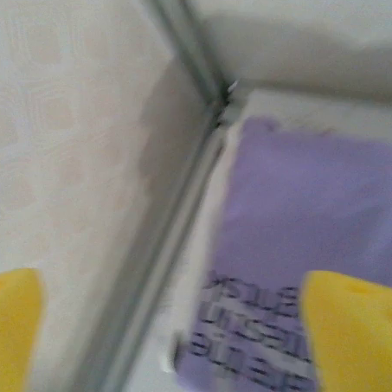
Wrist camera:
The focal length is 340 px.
Comparing the metal rail @ x=154, y=237 with the folded lavender t-shirt @ x=326, y=202, the fingertips are nearer to the folded lavender t-shirt.
